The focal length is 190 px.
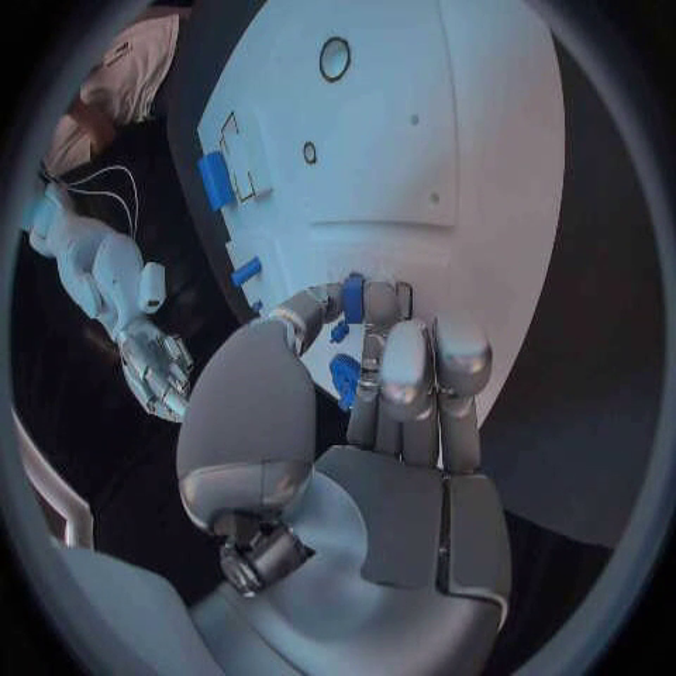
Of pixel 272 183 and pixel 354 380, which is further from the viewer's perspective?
pixel 354 380

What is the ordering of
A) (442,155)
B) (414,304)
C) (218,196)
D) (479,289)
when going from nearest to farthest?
(442,155), (479,289), (414,304), (218,196)

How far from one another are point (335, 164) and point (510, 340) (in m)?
0.130

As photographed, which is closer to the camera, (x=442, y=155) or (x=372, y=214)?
(x=442, y=155)

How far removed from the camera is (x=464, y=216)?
0.237 ft

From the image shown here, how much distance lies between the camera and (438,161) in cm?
6.4

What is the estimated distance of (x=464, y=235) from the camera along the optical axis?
0.077m

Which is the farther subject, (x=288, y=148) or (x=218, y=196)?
(x=218, y=196)

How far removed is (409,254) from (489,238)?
0.045 meters

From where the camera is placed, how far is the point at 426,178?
0.234 ft

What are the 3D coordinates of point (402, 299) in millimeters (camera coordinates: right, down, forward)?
(38, -20, 116)

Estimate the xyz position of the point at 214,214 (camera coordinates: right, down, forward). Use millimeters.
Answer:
(-230, -181, 276)

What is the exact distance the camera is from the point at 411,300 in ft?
0.374

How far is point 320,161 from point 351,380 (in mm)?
169

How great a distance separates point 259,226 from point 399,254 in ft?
0.530

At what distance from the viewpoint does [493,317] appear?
0.282 ft

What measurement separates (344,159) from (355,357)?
148 millimetres

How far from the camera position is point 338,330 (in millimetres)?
177

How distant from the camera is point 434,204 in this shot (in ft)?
0.248

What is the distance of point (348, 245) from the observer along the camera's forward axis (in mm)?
127

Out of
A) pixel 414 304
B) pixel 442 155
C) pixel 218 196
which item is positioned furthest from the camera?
pixel 218 196

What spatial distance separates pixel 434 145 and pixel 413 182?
1.8 centimetres

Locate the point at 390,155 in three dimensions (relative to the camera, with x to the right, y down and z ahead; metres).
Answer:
(0.024, -0.071, 0.075)
